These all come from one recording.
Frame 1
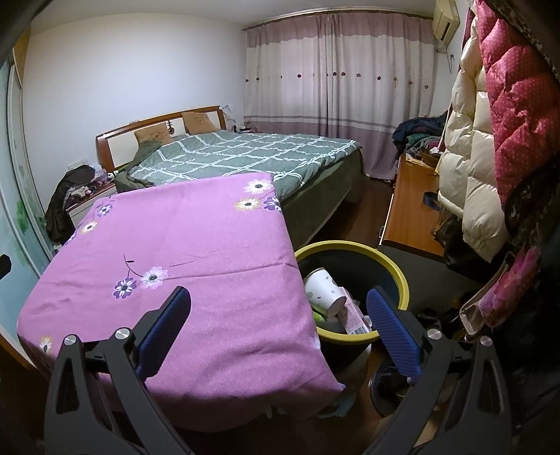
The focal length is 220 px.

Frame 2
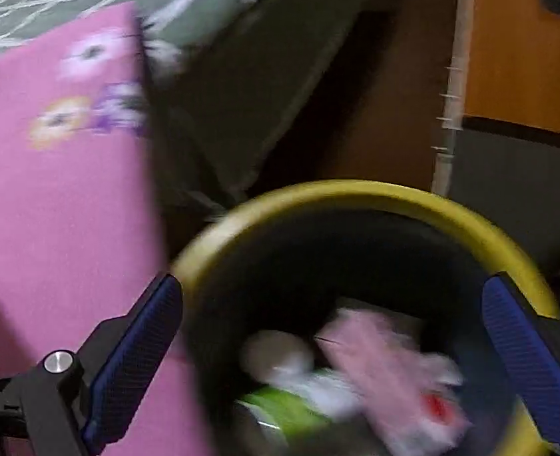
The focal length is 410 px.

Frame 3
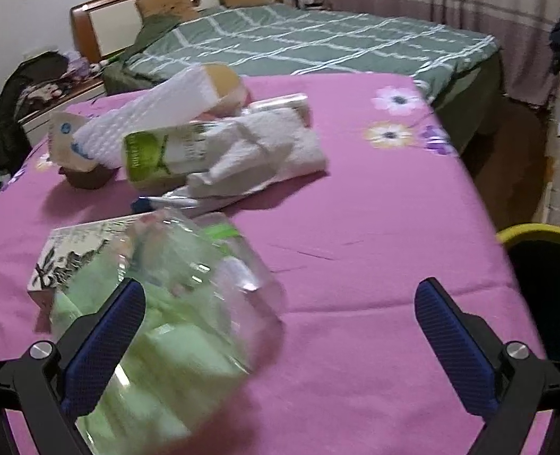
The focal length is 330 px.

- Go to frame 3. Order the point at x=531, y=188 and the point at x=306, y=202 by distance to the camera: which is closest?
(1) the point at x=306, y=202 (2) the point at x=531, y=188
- (1) the point at x=306, y=202
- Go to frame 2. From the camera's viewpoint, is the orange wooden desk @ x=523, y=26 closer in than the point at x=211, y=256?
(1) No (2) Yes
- (1) No
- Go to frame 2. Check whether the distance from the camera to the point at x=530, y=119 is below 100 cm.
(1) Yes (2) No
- (1) Yes
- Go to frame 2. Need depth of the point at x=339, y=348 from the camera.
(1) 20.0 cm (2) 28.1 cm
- (2) 28.1 cm
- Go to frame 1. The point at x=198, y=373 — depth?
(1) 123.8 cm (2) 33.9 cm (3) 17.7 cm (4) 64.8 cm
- (3) 17.7 cm
